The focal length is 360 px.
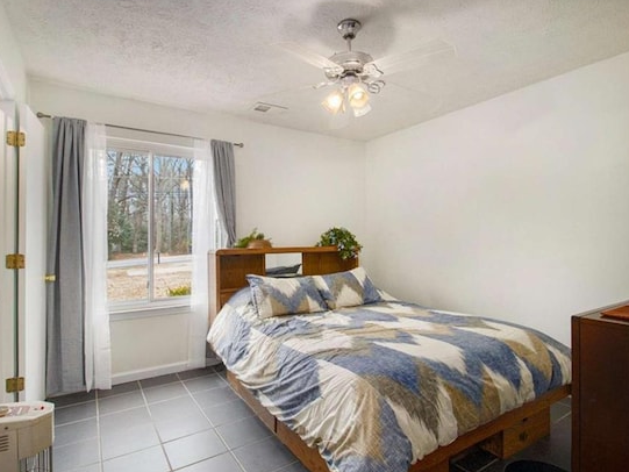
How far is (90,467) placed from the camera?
2077 millimetres

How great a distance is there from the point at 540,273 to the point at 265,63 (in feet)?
9.17

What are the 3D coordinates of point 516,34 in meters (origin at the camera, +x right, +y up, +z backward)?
(1.29, 1.28, -2.27)

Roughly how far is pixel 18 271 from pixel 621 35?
4101mm

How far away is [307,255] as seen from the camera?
13.3ft

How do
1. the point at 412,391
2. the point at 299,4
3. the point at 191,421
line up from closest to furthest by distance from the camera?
the point at 412,391 < the point at 299,4 < the point at 191,421

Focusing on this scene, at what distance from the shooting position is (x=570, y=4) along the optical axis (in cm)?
198

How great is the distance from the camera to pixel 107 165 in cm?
328

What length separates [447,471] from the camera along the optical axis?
1776 mm

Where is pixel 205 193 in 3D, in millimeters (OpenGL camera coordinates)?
(-1088, 423, -3601)

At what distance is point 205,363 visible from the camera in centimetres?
360

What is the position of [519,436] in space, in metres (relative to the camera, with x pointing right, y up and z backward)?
(1.24, -1.21, -2.15)

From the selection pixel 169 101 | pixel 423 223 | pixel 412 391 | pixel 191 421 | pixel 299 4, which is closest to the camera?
pixel 412 391

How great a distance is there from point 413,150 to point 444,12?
2.15 m

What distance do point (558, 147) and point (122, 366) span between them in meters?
4.21

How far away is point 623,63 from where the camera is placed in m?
2.53

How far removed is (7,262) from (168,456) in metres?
1.52

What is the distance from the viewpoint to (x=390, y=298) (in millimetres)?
3604

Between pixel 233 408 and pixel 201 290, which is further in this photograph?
pixel 201 290

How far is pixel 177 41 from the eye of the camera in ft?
7.75

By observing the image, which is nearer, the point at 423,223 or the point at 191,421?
the point at 191,421

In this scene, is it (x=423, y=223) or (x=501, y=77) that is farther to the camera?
(x=423, y=223)

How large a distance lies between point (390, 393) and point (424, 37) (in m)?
2.15
